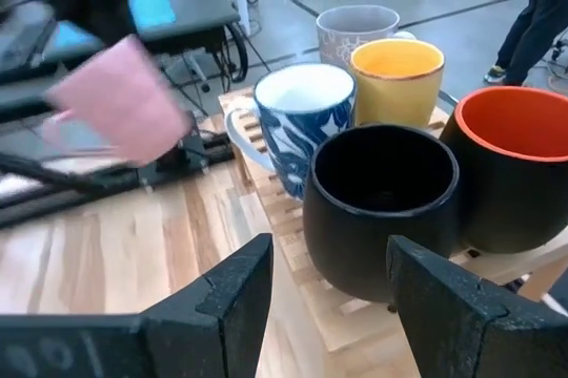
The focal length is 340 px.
alignment move for the flowered mug at (301, 104)? Reply in plain English.
0.008 m left and 0.024 m up in the end effector's frame.

Do we move right or left to line up with the grey mug at (343, 35)? Reply in plain English.
It's right for the grey mug at (343, 35).

Compute the distance between the fingertips and the black mug at (383, 176). Reply in plain English.
roughly 0.159 m

How much farther forward along the gripper's axis is the flowered mug at (301, 104) than the fingertips? Reply in plain English.
Looks like 0.189 m.

which way in the cam pic up or down so the jaws face the grey mug at (343, 35)
Reply in plain English.
Should be up.

